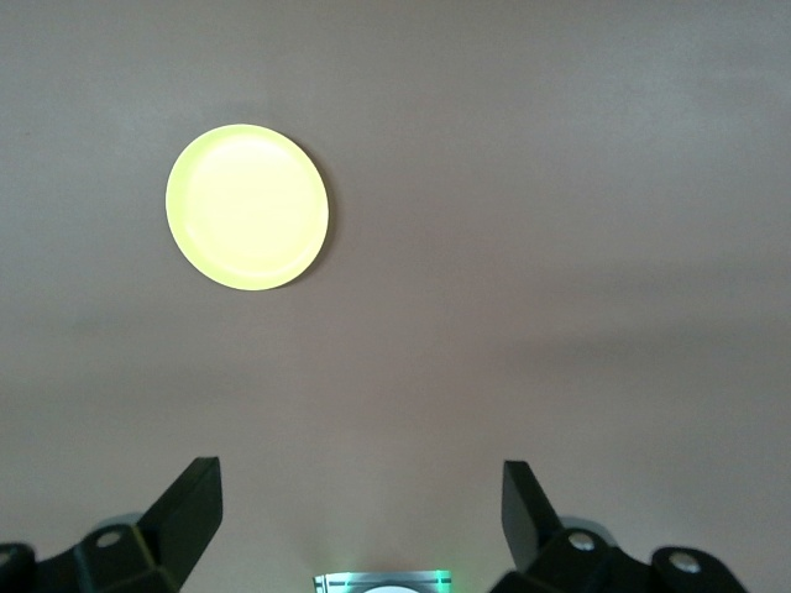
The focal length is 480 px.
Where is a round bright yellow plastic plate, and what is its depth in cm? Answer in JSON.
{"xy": [249, 206], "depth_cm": 54.9}
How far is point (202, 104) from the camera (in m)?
0.53
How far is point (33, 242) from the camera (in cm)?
57.1
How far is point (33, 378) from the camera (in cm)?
61.4
